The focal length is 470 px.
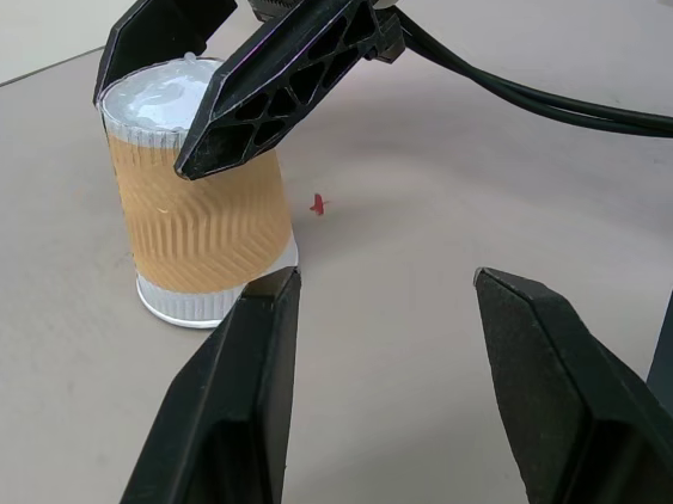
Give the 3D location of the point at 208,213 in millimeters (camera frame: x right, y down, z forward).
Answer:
(-43, -13, 163)

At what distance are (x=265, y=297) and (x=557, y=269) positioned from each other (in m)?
0.194

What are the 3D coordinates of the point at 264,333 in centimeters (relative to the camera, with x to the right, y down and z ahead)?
(-1.1, 1.2, 7.1)

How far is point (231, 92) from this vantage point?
0.415ft

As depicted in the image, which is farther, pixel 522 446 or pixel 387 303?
pixel 387 303

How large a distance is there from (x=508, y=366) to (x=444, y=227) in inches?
6.51

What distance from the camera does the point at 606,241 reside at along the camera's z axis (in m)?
0.247

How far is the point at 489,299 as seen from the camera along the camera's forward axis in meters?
0.095

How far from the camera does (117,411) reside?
171mm

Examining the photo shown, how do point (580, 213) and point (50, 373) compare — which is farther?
point (580, 213)

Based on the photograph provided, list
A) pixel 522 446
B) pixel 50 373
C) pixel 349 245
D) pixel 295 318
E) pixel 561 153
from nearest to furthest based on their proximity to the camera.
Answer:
pixel 522 446 < pixel 295 318 < pixel 50 373 < pixel 349 245 < pixel 561 153

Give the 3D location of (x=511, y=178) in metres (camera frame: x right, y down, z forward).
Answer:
(0.102, -0.043, 0.275)

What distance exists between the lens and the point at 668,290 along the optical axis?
227 millimetres

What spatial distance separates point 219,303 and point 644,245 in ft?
0.723

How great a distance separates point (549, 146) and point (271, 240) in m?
0.206

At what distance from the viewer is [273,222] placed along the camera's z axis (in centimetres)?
18.6

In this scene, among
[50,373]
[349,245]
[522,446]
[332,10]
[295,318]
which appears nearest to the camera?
[522,446]

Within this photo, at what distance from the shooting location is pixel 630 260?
0.239 metres

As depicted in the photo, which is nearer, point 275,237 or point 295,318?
point 295,318

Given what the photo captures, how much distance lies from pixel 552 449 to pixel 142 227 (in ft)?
0.479

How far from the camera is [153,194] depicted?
156 mm

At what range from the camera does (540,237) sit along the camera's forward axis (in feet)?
0.804

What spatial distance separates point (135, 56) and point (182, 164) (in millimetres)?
79
